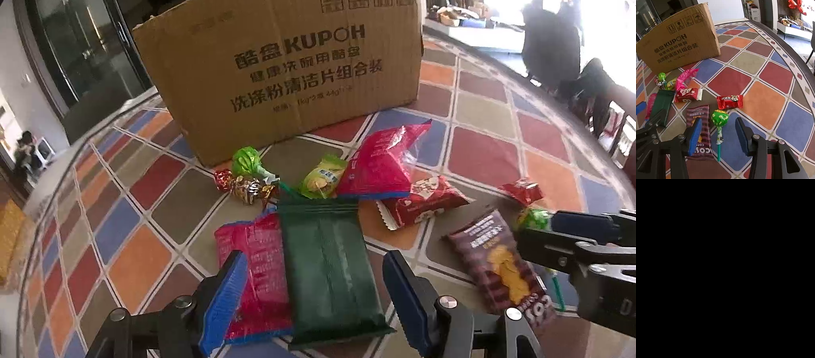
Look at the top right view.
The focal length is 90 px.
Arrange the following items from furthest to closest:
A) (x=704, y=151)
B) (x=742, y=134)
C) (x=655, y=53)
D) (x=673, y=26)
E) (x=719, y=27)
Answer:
(x=719, y=27)
(x=655, y=53)
(x=673, y=26)
(x=704, y=151)
(x=742, y=134)

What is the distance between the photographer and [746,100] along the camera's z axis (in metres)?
0.146

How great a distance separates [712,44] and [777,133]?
22.1 cm

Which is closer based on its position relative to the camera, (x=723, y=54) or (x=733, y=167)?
(x=733, y=167)

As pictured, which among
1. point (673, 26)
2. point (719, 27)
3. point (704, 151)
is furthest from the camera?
point (719, 27)

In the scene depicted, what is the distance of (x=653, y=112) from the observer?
0.471 feet

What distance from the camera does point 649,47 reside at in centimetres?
15.3

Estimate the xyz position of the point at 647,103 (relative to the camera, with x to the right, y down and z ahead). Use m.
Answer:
(-0.231, 0.038, 0.190)

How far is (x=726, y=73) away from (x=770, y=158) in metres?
0.174

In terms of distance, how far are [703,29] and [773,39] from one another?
23.8cm

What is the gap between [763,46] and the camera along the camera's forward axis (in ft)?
0.757

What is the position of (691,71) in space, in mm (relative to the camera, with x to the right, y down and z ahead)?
(-68, -38, 167)

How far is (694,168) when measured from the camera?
0.295 feet

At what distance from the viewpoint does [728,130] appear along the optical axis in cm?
12.3

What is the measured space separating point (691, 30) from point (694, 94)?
0.460 feet

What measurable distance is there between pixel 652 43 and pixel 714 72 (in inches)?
7.19

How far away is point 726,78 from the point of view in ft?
0.596

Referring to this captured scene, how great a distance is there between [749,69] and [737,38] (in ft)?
0.545

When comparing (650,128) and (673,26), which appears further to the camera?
(673,26)

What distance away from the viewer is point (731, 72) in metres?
0.188

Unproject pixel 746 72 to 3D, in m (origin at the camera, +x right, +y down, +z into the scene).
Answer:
(0.044, -0.035, 0.181)

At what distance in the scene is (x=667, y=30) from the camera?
0.452 feet

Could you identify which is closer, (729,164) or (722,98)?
(729,164)
